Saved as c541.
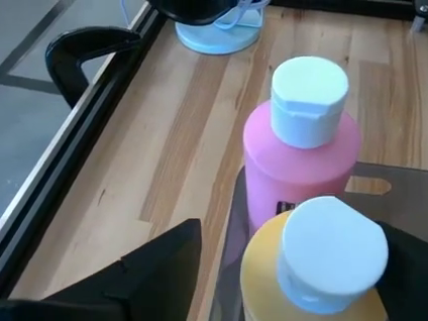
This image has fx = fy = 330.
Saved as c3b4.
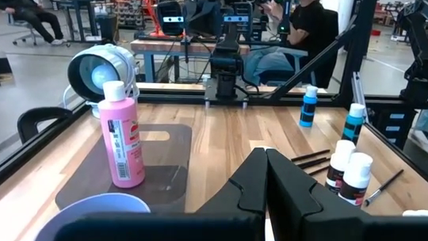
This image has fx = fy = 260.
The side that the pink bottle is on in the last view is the left.
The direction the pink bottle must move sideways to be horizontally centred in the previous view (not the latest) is left.
